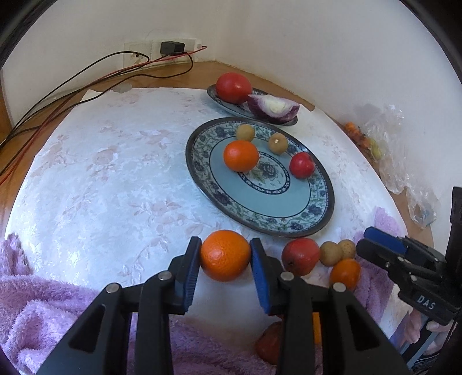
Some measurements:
the tomato near (233, 87) camera depth	0.257 m
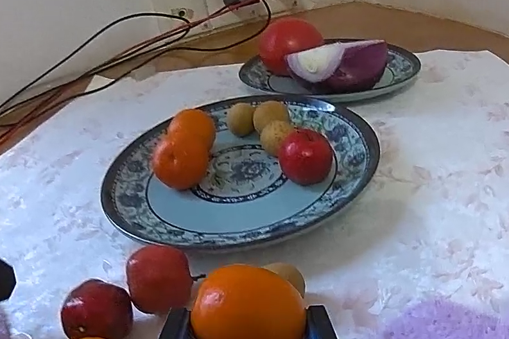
the bright orange near (179, 163) camera depth	0.230 m
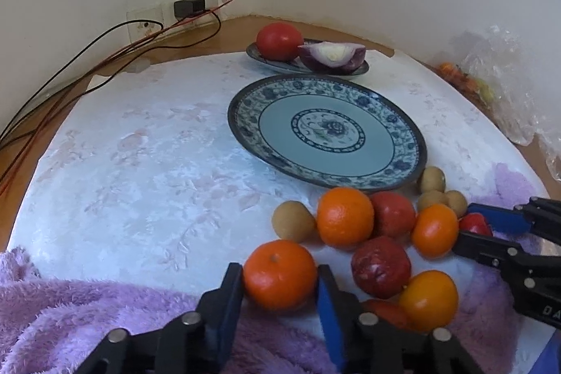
the plate near (326, 131) camera depth	0.210 m
